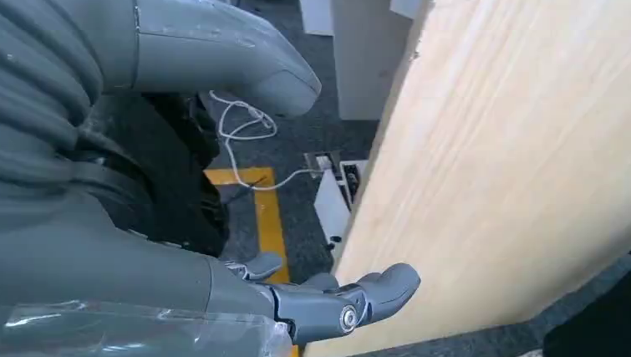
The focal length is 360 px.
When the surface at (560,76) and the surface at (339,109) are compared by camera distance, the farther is the surface at (339,109).
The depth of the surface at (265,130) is 46 inches.
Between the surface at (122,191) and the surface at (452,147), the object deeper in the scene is the surface at (452,147).
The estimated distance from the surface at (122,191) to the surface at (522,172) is 15 inches.
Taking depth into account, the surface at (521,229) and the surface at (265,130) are 33 inches apart.
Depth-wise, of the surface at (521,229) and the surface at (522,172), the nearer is the surface at (522,172).
